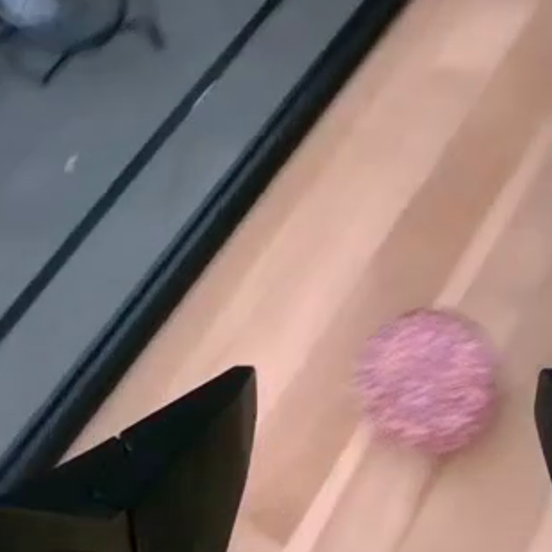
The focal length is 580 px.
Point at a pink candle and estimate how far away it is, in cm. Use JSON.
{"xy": [426, 379], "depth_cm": 25.1}
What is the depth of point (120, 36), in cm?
220.7
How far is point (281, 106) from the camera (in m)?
0.40
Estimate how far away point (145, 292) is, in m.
0.35
